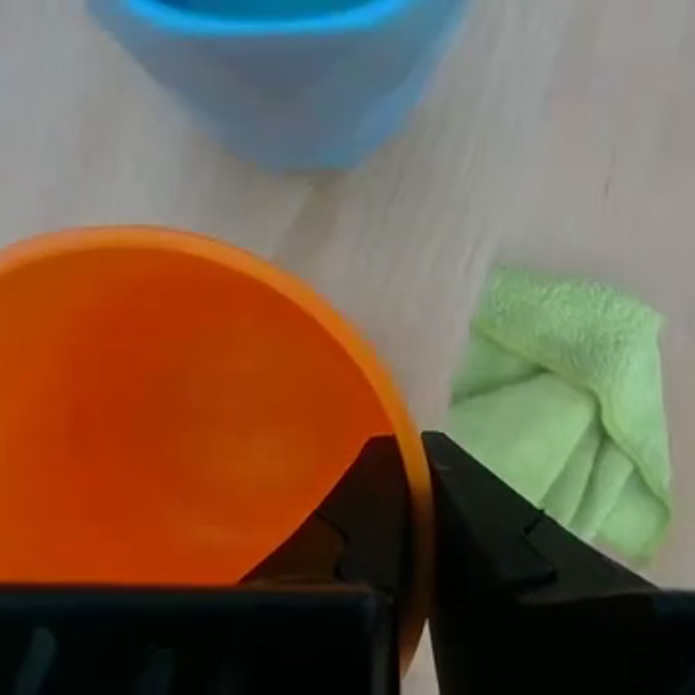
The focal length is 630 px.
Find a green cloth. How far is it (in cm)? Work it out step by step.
Position in the image: (558, 421)
Edge pixels: (460, 372), (667, 437)
Size in pixels = sqrt((667 - 460)**2 + (437 - 372)**2) = 217 px
Physical size ~ 11.2 cm
Distance from the camera = focal length * physical size / size in pixels = 630 * 11.2 / 217 = 32.5 cm
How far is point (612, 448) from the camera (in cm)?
30.7
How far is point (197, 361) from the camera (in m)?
0.139
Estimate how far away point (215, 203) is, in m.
0.325
